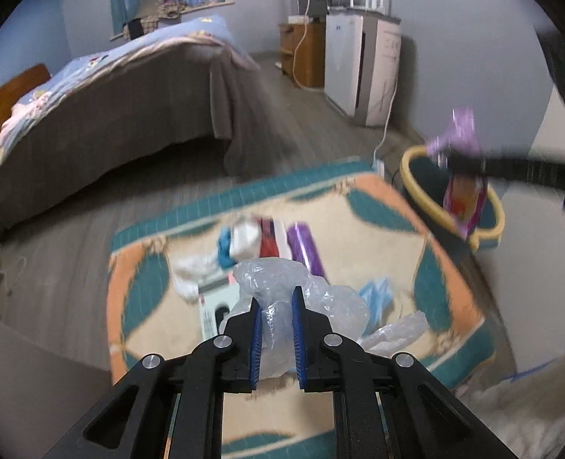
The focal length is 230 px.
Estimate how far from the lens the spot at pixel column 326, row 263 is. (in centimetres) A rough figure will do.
That's 31 cm.
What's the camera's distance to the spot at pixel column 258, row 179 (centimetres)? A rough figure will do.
Its depth is about 78 cm.
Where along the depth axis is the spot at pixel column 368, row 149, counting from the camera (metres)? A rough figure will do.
Approximately 0.89 m.
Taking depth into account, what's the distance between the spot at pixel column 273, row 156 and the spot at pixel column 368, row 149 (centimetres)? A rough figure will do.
39 cm
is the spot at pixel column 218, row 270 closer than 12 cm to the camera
no
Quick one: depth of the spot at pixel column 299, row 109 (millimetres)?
The spot at pixel column 299, row 109 sits about 1165 mm away.
